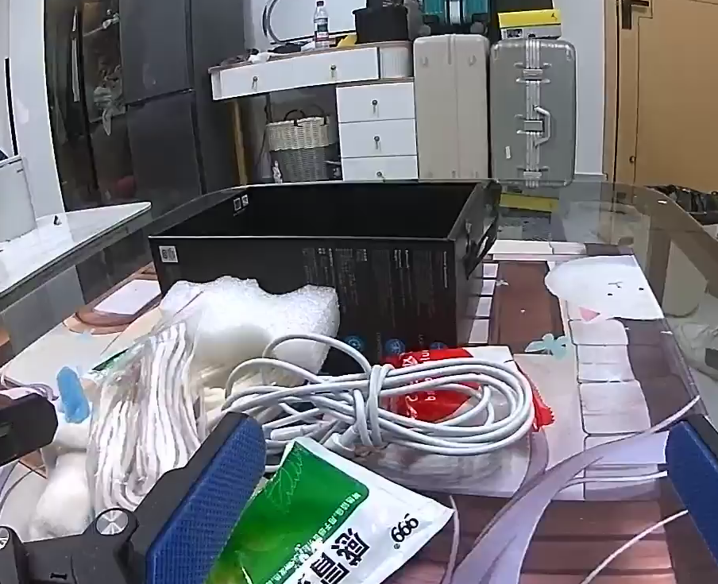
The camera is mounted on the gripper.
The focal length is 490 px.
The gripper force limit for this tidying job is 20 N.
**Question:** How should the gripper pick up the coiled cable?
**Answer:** Grip the bundle where it is tied

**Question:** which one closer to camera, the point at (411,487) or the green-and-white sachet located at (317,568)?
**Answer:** Should be the green-and-white sachet located at (317,568).

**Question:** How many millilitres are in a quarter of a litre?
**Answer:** There are 250 millilitres in a quarter of a litre.

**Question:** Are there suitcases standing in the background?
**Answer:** Yes, there are suitcases standing next to the white drawers.

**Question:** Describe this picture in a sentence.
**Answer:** A gripper reaches over a cluttered table with packets, cables, white foam and an open box, with suitcases and a desk in the background.

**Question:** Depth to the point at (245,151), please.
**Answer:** Around 2460 millimetres.

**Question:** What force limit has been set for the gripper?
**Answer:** 20 N

